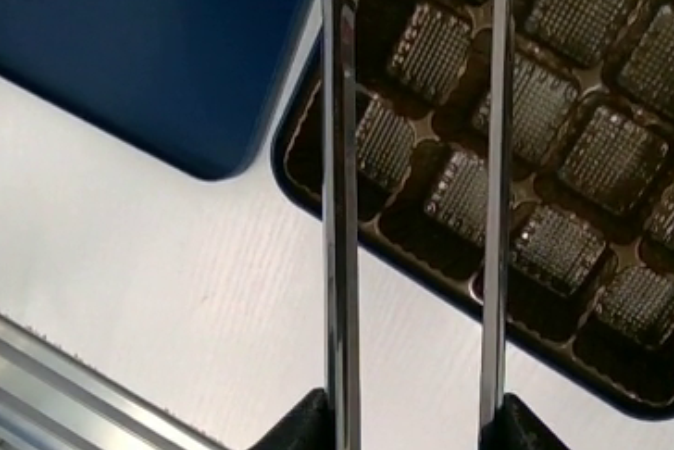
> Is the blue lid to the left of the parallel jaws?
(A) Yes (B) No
(A) Yes
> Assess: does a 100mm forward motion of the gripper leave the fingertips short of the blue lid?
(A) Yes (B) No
(A) Yes
